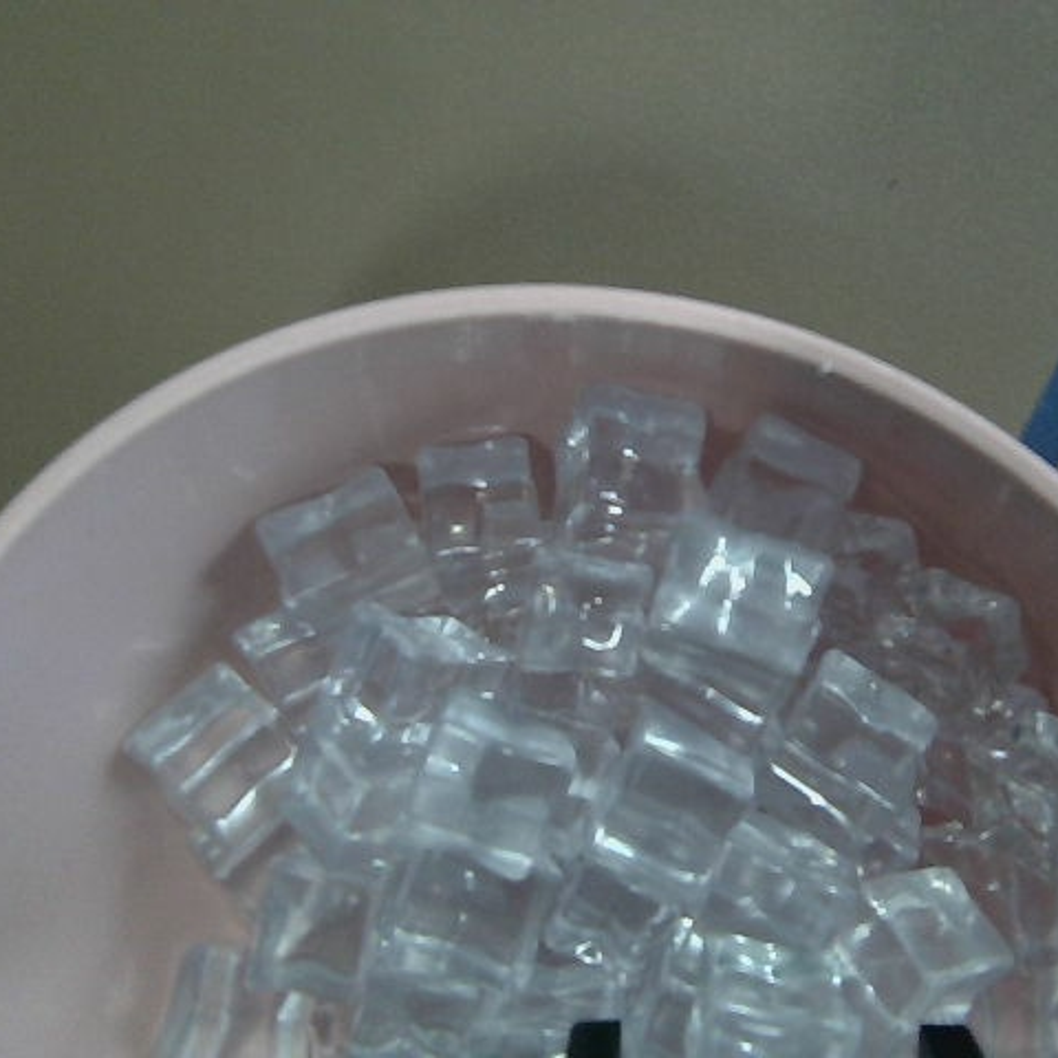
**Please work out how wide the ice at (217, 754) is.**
2.4 cm

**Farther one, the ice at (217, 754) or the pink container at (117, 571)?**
the ice

